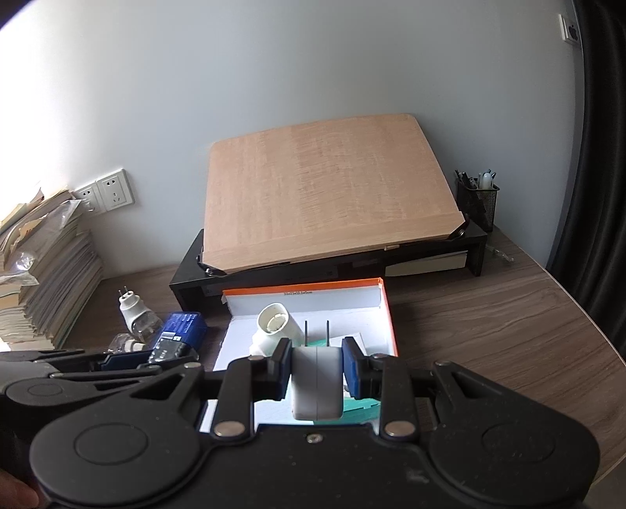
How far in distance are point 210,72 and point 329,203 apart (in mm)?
348

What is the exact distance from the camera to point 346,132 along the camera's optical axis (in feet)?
1.56

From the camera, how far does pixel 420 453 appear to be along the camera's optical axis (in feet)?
0.16

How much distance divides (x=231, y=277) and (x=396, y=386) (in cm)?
34.9

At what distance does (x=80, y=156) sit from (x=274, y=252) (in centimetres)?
55.3

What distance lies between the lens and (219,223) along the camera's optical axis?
43.2cm

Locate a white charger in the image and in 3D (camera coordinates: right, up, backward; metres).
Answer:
(316, 386), at (0.001, -0.051, -0.127)

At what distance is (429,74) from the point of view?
17.36 inches

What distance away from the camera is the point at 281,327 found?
355 millimetres

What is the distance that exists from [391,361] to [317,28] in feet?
1.85

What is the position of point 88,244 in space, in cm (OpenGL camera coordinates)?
(-56.8, 7.5, -57.4)

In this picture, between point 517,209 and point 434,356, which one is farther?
point 517,209

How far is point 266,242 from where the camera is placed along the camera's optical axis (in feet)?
1.29

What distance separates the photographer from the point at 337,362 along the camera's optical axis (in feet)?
0.43

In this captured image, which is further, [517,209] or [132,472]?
[517,209]

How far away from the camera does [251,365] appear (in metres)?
0.09

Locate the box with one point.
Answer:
(385, 314)

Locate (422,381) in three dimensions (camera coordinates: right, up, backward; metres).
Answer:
(0.035, -0.034, -0.085)

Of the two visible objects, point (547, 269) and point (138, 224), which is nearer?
point (138, 224)
